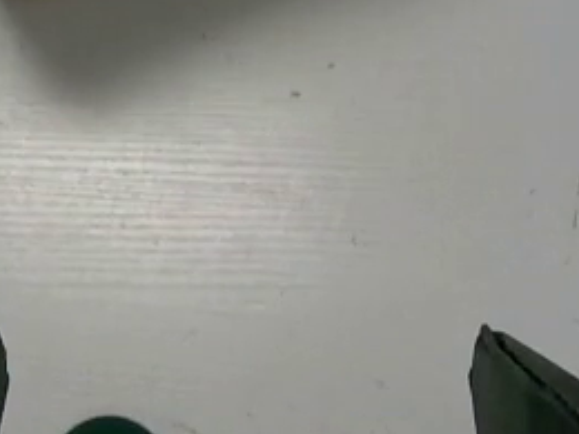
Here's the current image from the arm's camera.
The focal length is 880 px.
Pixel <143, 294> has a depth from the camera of 391 millimetres.
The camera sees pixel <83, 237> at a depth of 393 millimetres.
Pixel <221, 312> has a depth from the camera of 394 millimetres.
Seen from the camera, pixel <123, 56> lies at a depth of 407 millimetres.
